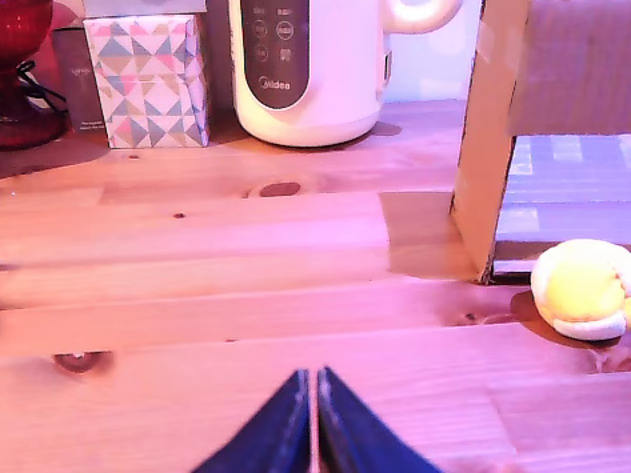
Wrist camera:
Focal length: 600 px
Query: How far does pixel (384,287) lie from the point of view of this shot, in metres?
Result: 0.383m
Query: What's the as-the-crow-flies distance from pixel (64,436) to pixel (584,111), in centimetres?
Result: 32.2cm
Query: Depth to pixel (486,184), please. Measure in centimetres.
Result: 38.4cm
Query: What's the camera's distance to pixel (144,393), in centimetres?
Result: 30.9cm
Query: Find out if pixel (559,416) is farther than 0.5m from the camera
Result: no
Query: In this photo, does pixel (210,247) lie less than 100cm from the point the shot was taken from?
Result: yes
